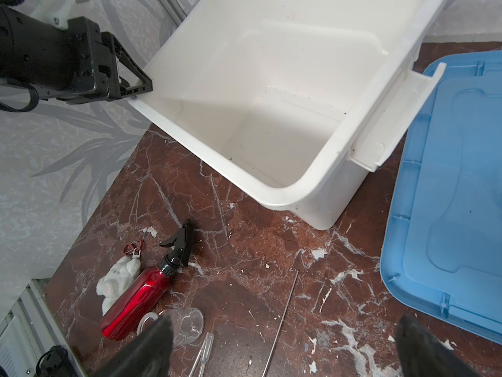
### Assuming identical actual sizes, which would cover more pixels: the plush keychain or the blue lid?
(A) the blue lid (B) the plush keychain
(A) the blue lid

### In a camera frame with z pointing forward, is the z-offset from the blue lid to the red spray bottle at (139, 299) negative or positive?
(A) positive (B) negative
(A) positive

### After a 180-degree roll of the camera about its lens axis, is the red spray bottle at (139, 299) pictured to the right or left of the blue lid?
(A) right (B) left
(A) right

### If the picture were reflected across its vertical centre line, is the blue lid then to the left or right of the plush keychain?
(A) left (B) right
(A) left

